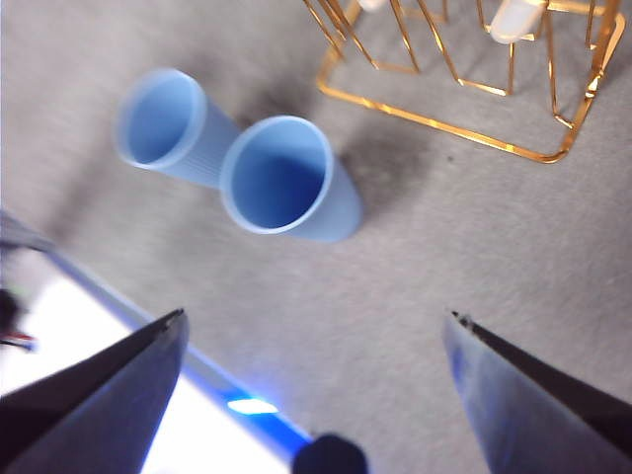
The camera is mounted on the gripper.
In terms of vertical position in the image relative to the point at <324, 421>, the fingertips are further up.
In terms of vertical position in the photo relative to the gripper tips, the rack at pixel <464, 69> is further up.
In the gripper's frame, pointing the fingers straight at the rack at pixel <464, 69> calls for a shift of 119 millimeters to the right and 67 millimeters up.
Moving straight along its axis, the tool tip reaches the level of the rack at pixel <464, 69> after 285 millimeters.
